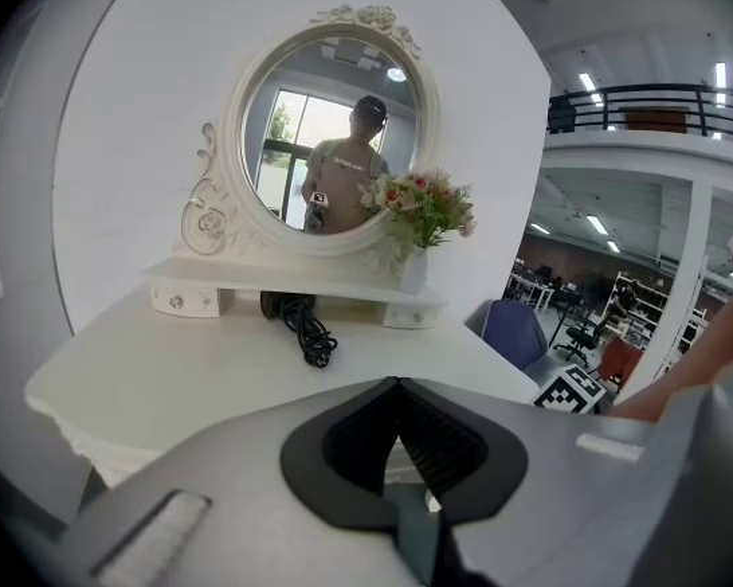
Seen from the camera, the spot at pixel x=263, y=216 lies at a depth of 44.6 centimetres.
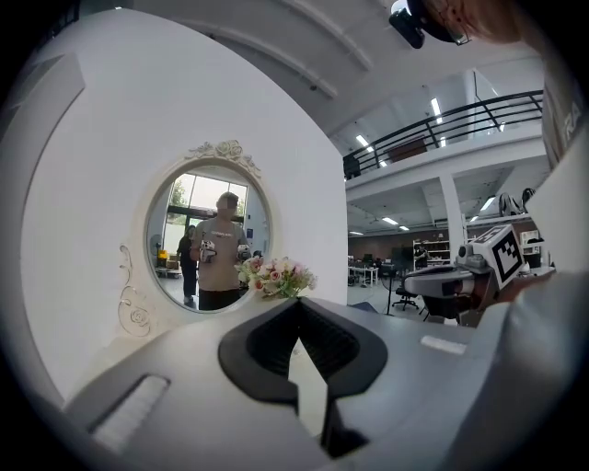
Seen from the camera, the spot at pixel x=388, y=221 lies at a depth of 403.0 centimetres.
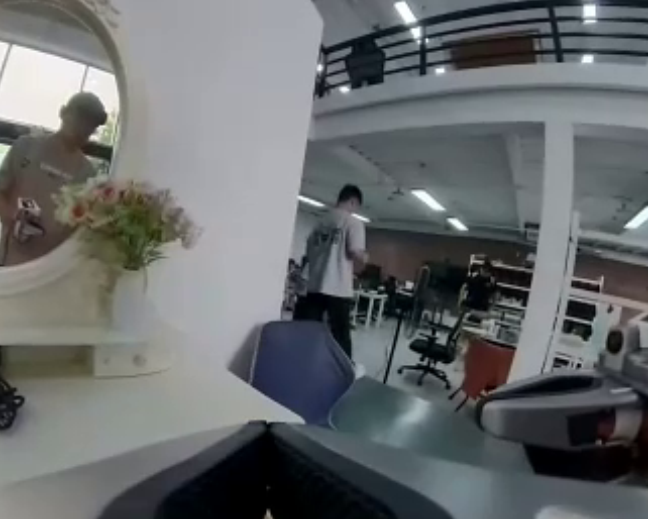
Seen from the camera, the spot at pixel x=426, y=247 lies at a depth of 556.5 centimetres.
